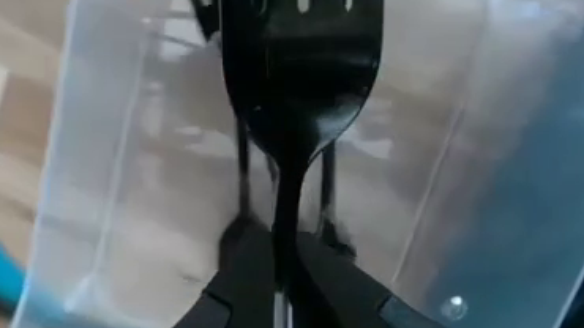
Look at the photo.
- Quick one: depth of point <19, 186>? [millimeters] Answer in JSON.
- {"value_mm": 197}
- So is point <408, 82> further from the camera than 100mm, would you say? Answer in JSON.
- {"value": true}
- Give me the depth of point <218, 93>. [millimeters] Answer in JSON.
- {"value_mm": 190}
- Estimate the camera's range to point <14, 106>. [millimeters] Answer in JSON.
- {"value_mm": 188}
- If you stretched a string from point <218, 93> straight to point <408, 82>, how long would it be? [millimeters] Answer in JSON.
- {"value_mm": 70}
- Depth estimate for point <436, 29>, please. [millimeters] Answer in JSON.
- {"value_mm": 188}
- From the camera, how far is point <152, 126>? [millimeters] Answer in JSON.
- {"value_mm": 193}
- Next, the distance between point <14, 106> and point <436, 29>. [millimeters] Answer in JSON.
- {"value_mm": 161}
